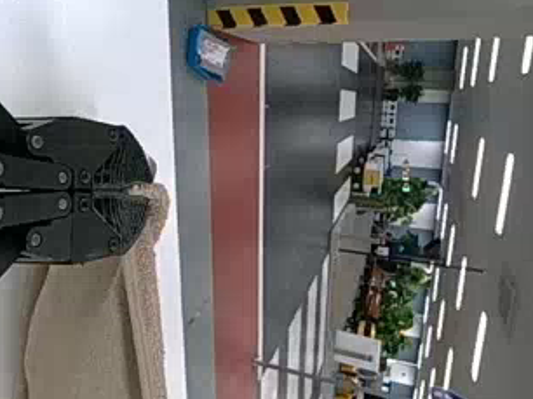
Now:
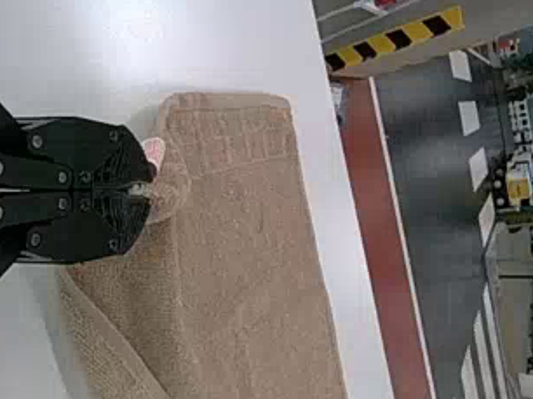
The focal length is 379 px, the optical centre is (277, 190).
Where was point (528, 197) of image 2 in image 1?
[378, 186]
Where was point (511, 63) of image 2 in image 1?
[393, 66]
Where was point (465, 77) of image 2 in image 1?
[352, 68]
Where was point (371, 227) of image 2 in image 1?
[233, 189]
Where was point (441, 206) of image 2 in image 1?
[304, 181]
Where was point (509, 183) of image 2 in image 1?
[366, 171]
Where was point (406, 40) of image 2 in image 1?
[297, 20]
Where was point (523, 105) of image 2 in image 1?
[393, 106]
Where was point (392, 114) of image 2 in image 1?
[276, 85]
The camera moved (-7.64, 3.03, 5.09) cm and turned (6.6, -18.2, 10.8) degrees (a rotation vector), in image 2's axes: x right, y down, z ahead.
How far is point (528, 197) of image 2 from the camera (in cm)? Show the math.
Match in image 1: (378, 186)
Lens distortion: small
Without the rotation = (378, 186) rotated by (-6.6, 18.2, -10.8) degrees = (525, 198)
Disparity in x = 525 - 528 = -3 px, too small to triangulate
Depth ≈ 746.0 cm
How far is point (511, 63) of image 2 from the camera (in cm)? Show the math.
Match in image 1: (393, 66)
Lens distortion: small
Without the rotation = (393, 66) rotated by (-6.6, 18.2, -10.8) degrees = (510, 64)
Disparity in x = 510 - 511 = -1 px, too small to triangulate
Depth ≈ 1240.9 cm
